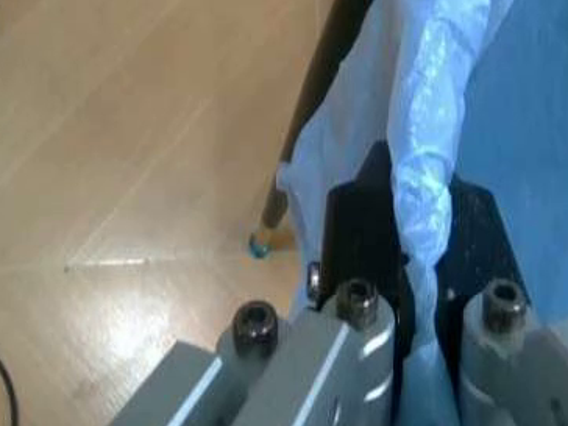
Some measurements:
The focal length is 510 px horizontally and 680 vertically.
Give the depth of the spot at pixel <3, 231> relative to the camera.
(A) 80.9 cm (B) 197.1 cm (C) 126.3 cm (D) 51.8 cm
(A)
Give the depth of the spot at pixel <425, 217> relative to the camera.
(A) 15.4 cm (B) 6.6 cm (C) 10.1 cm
(C)
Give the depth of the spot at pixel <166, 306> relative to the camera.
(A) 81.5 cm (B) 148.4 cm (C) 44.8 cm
(A)
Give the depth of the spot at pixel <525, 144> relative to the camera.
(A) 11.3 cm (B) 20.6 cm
(B)
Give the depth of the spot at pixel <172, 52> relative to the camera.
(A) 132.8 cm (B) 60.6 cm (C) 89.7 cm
(C)
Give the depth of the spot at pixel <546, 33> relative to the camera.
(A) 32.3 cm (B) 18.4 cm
(B)
